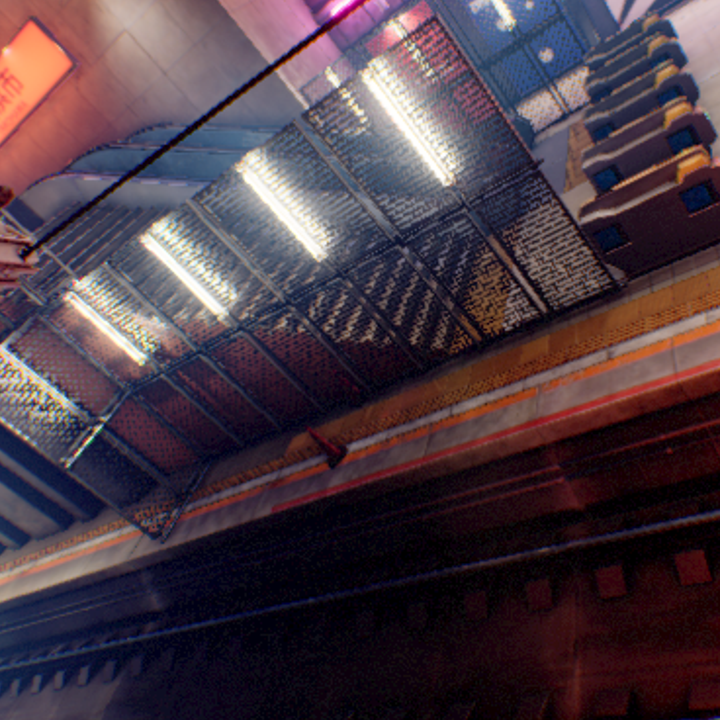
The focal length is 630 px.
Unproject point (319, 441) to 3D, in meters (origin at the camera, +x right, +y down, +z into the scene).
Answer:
(-0.63, 1.34, 11.44)

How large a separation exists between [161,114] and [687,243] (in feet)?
54.6

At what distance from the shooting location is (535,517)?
9226mm

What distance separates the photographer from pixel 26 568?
18939 mm

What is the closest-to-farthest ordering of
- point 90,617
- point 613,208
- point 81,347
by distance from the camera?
1. point 613,208
2. point 81,347
3. point 90,617

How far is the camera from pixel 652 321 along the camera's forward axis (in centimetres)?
823

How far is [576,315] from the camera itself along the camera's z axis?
956 centimetres

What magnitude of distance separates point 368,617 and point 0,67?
19.8 meters

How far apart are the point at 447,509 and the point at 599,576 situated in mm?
2758

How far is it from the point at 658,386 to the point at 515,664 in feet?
12.3

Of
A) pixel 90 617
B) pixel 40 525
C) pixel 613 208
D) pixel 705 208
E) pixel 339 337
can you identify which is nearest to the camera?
pixel 705 208

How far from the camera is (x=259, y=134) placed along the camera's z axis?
60.3ft

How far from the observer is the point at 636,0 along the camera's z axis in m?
16.5

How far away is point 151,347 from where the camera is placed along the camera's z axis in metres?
13.7

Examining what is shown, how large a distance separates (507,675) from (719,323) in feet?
16.3

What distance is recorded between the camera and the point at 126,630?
15330mm

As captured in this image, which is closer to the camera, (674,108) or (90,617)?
(674,108)

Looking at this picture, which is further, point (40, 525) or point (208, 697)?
point (40, 525)

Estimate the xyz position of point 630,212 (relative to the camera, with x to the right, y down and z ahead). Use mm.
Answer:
(3930, -2140, 8444)

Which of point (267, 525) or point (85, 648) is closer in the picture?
point (267, 525)

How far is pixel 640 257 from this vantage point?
29.2 feet

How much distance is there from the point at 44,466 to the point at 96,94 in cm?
1111

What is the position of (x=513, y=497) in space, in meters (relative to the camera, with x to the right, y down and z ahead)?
(2.29, 1.97, 9.31)
